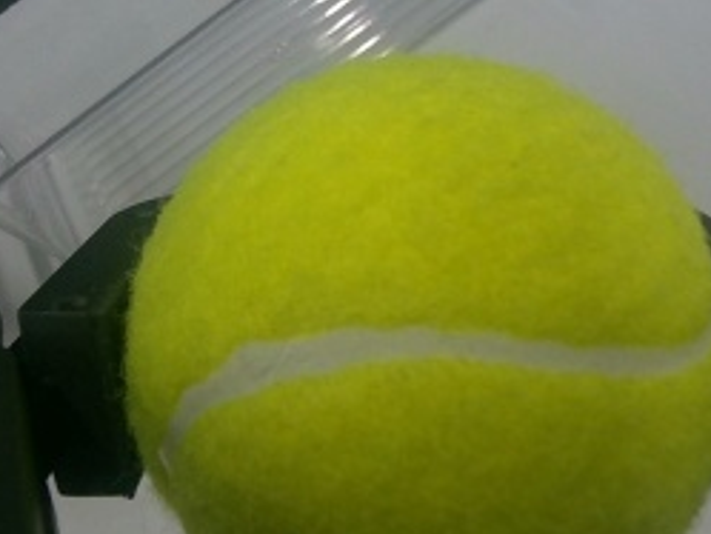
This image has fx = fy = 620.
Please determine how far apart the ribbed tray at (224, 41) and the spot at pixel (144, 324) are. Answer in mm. 266
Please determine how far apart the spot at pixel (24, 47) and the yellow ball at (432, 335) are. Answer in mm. 379
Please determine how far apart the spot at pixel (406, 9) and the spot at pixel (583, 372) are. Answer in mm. 252
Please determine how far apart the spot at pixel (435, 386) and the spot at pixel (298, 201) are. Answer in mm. 22
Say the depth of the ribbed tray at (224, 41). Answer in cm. 30.3
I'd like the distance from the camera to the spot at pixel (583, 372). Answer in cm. 5.8
